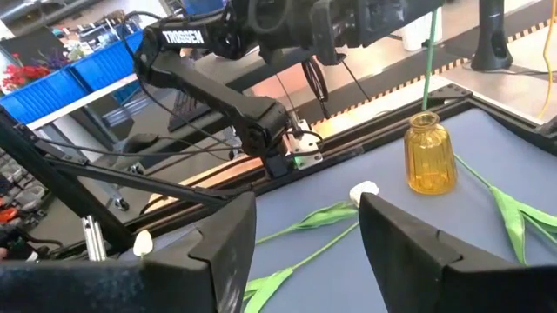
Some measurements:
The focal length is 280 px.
For the spot at (513,78) and the yellow vase located at (429,156), whose distance to the camera is larger? the spot at (513,78)
For the spot at (175,106) and the spot at (371,55), whose distance to the camera is larger? the spot at (371,55)
For the spot at (220,273) and the spot at (95,279), whose distance to the camera is larger? the spot at (220,273)
For the spot at (231,152) and the spot at (87,61), whose distance to the camera is larger? the spot at (87,61)
Could you tell me how far apart the spot at (231,152) and the yellow vase located at (429,156) really are? Answer in inches. 19.2 inches
